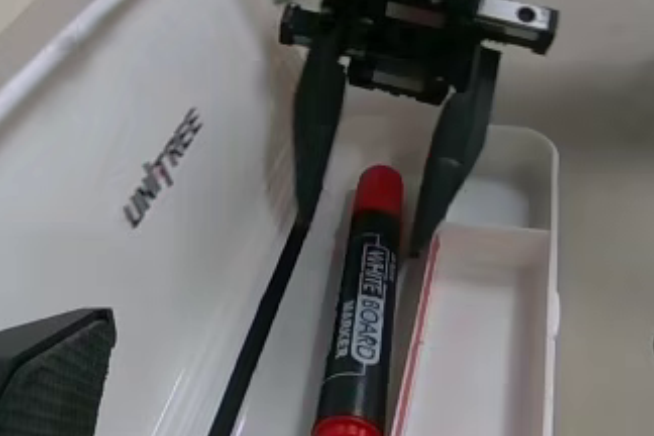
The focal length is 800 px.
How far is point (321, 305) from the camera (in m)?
0.258
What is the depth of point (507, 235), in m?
0.251
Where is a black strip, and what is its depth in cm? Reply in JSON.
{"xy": [221, 432], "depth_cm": 22.2}
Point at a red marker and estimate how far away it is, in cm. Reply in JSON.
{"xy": [356, 386], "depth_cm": 21.8}
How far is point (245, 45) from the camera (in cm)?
26.8
